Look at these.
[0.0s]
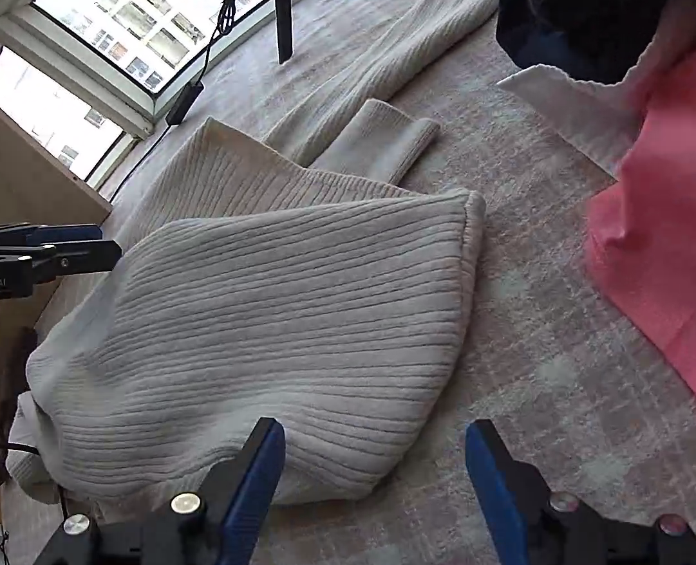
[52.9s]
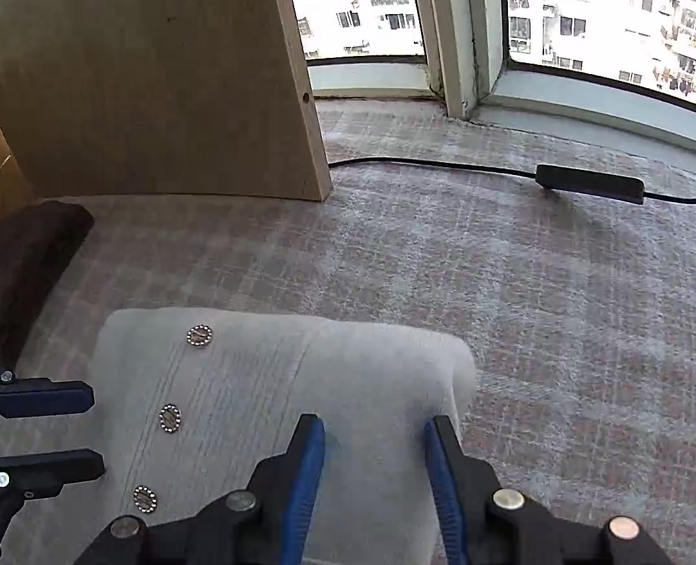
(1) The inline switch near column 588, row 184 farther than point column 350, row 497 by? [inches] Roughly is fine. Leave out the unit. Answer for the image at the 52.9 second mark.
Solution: 4
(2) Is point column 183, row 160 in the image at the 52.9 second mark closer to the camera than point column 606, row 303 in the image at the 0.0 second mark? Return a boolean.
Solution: false
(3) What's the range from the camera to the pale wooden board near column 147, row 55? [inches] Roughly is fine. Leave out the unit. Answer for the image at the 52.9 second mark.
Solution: 9
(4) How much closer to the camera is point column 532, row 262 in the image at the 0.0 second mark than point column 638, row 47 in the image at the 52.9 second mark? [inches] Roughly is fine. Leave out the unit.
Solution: 3
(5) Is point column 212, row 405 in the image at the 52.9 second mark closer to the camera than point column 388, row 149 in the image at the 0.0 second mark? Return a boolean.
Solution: true
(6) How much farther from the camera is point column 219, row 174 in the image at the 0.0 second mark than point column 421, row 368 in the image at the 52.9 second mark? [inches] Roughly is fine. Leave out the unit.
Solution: 4
